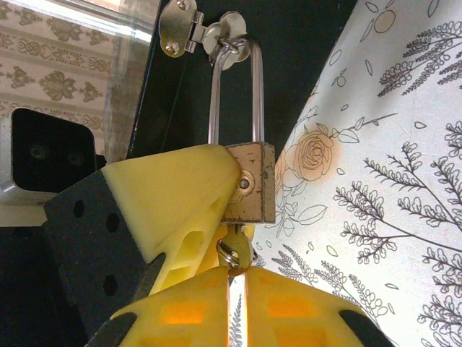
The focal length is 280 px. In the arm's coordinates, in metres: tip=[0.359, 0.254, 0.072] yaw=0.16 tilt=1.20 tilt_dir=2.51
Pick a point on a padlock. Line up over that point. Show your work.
Padlock: at (251, 184)
Spot straight below the gripper: (236, 280)
Gap right in the image: about 0.014 m
Gap up in the image: about 0.029 m
Image right, in the arm's axes = (cos(yaw), sin(yaw)) = (cos(0.16), sin(0.16)) = (0.987, 0.159)
Image up, in the arm's axes = (-sin(yaw), cos(yaw)) = (-0.159, 0.987)
Move = gap right * image right + gap up * image up = 0.014 * (0.987, 0.159) + 0.029 * (-0.159, 0.987) = (0.009, 0.031) m
New position = tip + move = (0.359, 0.254) + (0.009, 0.031) = (0.368, 0.285) m
Distance to move = sqrt(0.009^2 + 0.031^2) = 0.032 m
Lined up to begin with (within 0.02 m)? 0.032 >= 0.02, so no
